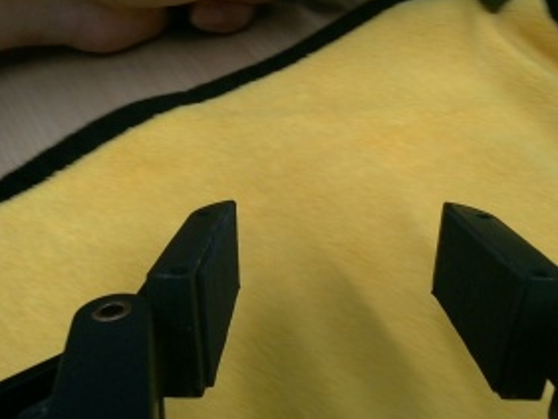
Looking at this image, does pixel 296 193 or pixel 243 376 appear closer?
pixel 243 376

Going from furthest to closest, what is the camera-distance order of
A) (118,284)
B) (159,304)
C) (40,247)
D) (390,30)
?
(390,30) → (40,247) → (118,284) → (159,304)

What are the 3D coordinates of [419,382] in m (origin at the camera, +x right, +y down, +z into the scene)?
(0.040, 0.048, 0.117)

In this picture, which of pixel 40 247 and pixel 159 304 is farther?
pixel 40 247

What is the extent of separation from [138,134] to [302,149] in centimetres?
6.2

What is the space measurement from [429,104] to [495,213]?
0.056m

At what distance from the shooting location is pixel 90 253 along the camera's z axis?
138 mm

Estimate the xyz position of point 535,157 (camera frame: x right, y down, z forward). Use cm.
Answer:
(10.1, -2.0, 16.4)

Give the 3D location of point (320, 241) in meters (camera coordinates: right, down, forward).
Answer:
(0.014, 0.010, 0.141)

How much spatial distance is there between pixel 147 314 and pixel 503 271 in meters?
0.059

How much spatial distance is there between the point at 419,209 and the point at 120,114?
0.119m

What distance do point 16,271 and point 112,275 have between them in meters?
0.034

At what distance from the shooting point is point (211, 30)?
0.643ft

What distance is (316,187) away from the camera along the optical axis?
153mm

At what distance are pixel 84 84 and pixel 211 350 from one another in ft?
0.481

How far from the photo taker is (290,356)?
0.121 m

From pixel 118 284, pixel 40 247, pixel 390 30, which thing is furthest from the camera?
pixel 390 30

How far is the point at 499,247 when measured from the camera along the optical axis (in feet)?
0.250

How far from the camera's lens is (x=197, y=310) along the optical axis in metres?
0.072

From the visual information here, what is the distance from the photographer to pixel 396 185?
0.155 meters

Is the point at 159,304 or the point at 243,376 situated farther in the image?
the point at 243,376

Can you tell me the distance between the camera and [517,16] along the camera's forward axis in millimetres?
187

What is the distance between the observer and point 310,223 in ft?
0.476
